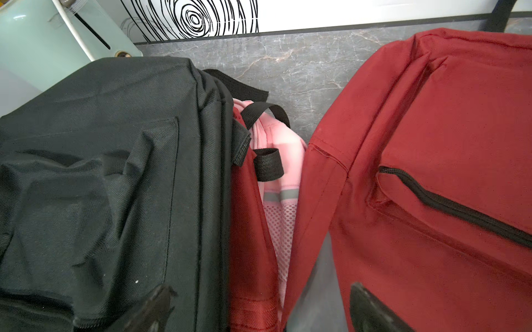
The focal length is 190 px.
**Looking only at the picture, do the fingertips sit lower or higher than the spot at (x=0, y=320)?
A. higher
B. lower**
A

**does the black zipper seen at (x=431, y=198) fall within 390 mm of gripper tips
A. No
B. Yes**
B

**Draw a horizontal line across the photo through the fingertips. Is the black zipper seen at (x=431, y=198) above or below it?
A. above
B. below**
A

